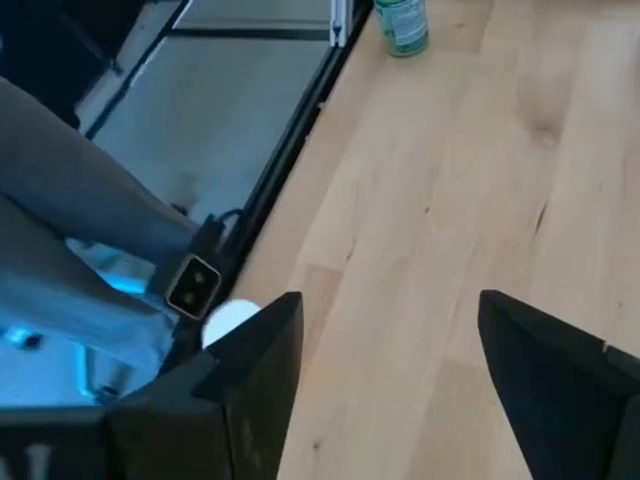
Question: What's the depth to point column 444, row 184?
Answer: 36.2 centimeters

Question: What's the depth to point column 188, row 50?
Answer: 209.8 centimeters

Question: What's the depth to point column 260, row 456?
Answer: 7.2 centimeters

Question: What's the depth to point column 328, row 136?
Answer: 43.6 centimeters

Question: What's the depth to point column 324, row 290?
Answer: 35.3 centimeters

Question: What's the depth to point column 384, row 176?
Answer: 38.8 centimeters

